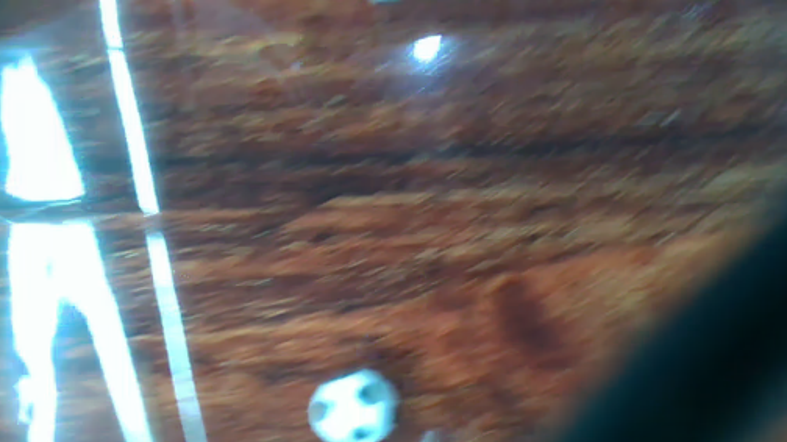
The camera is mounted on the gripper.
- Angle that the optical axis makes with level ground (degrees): 83°
